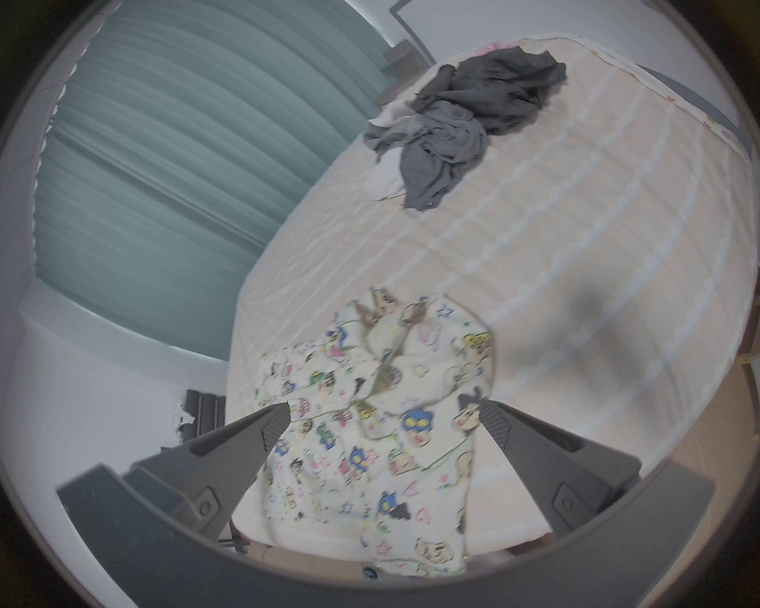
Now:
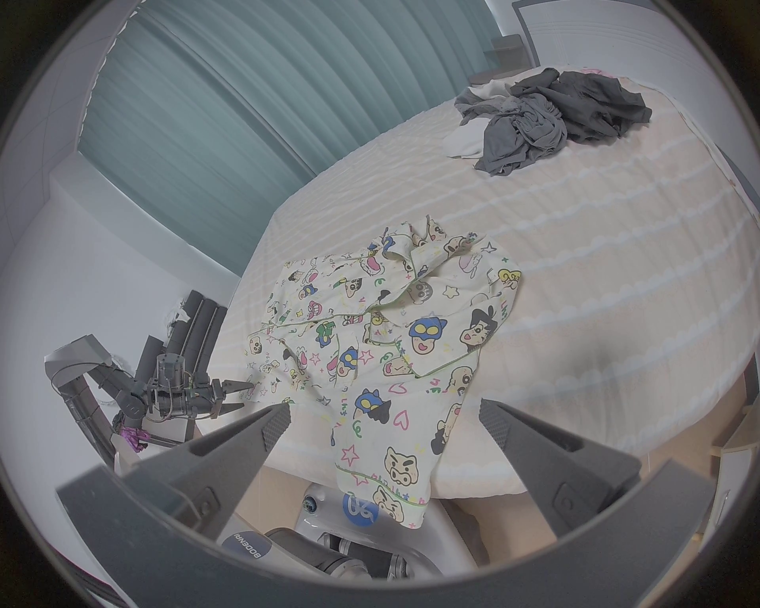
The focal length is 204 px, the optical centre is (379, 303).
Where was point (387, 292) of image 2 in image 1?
[362, 380]
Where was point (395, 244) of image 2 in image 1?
[348, 336]
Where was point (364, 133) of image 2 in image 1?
[297, 190]
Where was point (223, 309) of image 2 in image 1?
[222, 399]
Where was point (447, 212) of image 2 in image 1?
[390, 272]
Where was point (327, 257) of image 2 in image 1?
[295, 347]
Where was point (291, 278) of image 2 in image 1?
[271, 371]
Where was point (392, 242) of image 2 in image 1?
[345, 334]
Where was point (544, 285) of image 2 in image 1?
[514, 336]
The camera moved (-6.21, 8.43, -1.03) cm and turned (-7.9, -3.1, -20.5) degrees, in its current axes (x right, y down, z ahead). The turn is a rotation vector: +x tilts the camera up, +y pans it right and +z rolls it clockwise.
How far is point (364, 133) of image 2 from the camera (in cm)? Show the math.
Match in image 1: (297, 190)
Lens distortion: too large to triangulate
Estimated depth ≈ 117.4 cm
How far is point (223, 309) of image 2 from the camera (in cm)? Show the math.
Match in image 1: (222, 399)
Lens distortion: too large to triangulate
Estimated depth ≈ 200.8 cm
